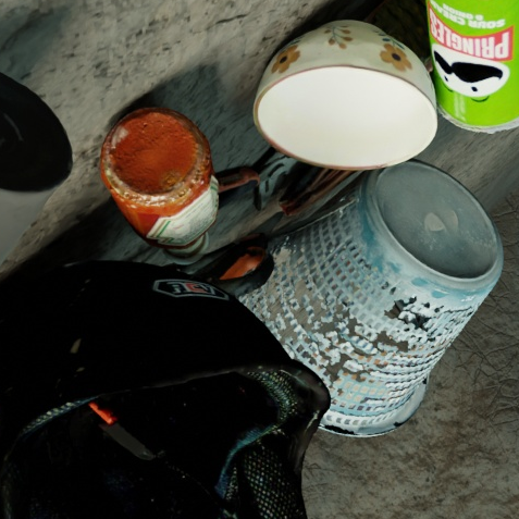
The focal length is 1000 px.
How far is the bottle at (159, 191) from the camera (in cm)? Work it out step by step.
Edge pixels: (171, 109), (171, 255)
Physical size ≈ 8.9 cm
Apparent size = 255 − 109 = 146 px
Distance from the camera = focal length × physical size ÷ apparent size = 1000 × 8.9 ÷ 146 = 61.0 cm
